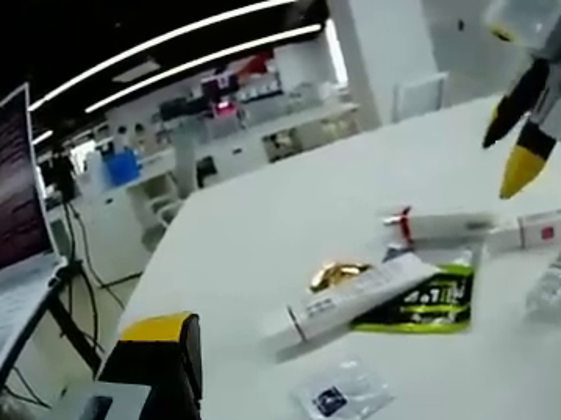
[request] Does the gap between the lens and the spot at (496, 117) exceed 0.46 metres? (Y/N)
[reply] N.
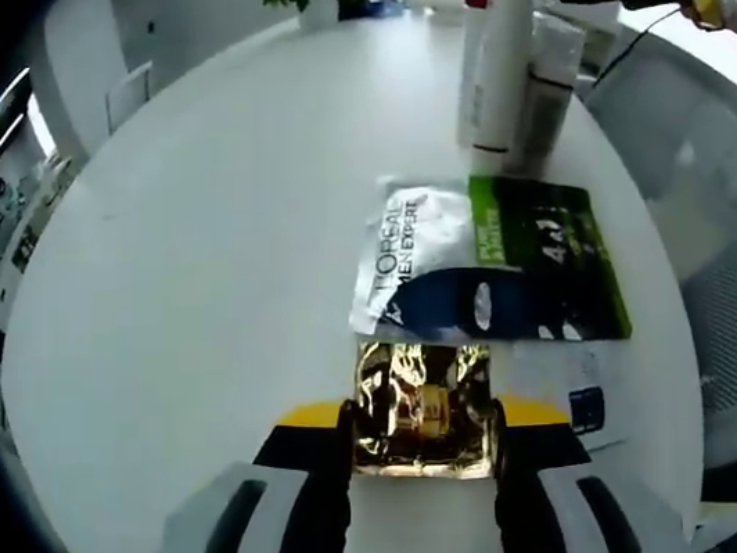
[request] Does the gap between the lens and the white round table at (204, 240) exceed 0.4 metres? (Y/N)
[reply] N.
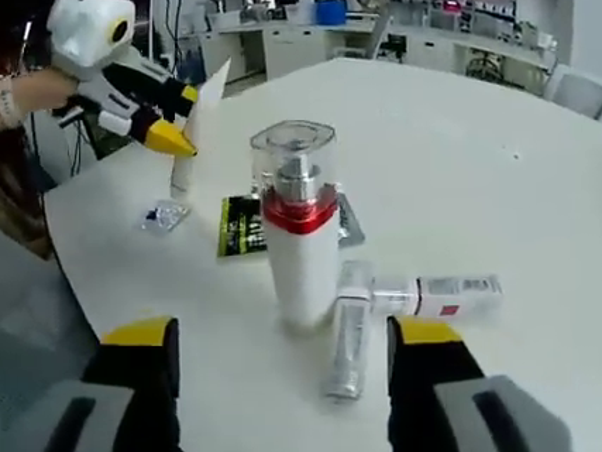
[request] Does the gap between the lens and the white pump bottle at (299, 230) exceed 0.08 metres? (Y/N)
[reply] Y.
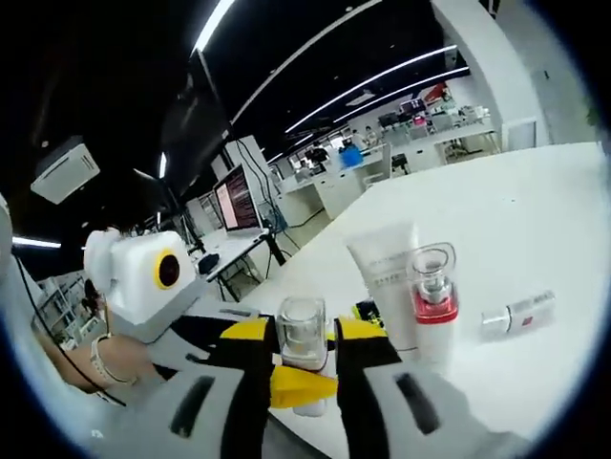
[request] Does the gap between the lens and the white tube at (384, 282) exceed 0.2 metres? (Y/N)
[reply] N.
